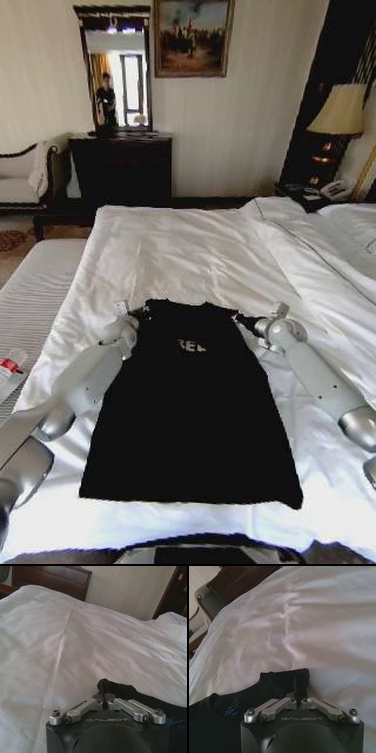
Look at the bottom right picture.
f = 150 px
The real-world distance between the shirt near (217, 718) and the spot at (202, 620) is approximately 3.468 m.
From the lens, the spot at (202, 620) is about 3.290 m away.
From where the picture was taken, the shirt near (217, 718) is about 0.334 m away.
Along the camera's viewing axis, the spot at (218, 584) is 2.538 m out.
The estimated depth of the spot at (223, 678) from the camera is 0.453 m.
Of the spot at (370, 602) and the spot at (358, 684), the one sitting further away is the spot at (370, 602).
From where the picture was taken, the spot at (303, 595) is about 0.470 m away.
